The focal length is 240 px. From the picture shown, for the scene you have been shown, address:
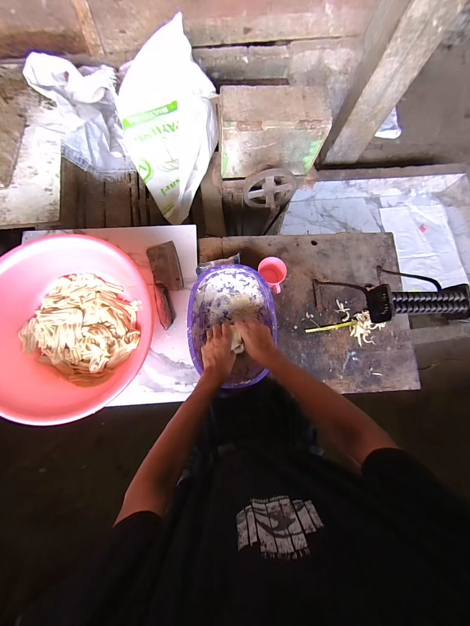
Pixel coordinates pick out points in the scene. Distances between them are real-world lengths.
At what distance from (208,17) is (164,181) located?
31.98 inches

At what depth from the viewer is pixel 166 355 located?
2.111 ft

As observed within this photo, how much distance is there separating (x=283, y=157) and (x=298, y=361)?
2.421 feet

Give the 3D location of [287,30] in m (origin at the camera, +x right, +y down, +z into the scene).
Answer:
(0.259, -1.405, 1.210)

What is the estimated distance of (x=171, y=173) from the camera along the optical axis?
1025 mm

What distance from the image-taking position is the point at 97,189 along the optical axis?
116.0 centimetres

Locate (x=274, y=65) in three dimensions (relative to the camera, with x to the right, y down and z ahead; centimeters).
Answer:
(20.2, -127.4, 124.8)

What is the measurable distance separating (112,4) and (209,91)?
0.51 meters

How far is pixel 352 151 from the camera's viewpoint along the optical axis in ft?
5.57

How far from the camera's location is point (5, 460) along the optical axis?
1.27 meters

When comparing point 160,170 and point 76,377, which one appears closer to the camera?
point 76,377

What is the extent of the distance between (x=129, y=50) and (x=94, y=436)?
6.474ft

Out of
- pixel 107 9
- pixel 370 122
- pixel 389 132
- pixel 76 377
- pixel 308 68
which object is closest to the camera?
pixel 76 377

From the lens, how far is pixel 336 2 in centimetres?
114.7

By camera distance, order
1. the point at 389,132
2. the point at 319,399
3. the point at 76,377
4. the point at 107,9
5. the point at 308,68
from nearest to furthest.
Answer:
the point at 319,399 < the point at 76,377 < the point at 107,9 < the point at 308,68 < the point at 389,132

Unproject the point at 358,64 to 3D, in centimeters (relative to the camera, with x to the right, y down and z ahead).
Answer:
(68.0, -136.9, 134.0)

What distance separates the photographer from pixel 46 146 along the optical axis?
995 millimetres

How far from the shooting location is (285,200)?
1022mm

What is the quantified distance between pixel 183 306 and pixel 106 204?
848 millimetres

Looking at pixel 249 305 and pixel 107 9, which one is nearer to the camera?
pixel 249 305

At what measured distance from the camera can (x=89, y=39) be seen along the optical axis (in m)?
1.08

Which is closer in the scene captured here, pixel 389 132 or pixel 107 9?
pixel 107 9

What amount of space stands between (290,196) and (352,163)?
1.20m
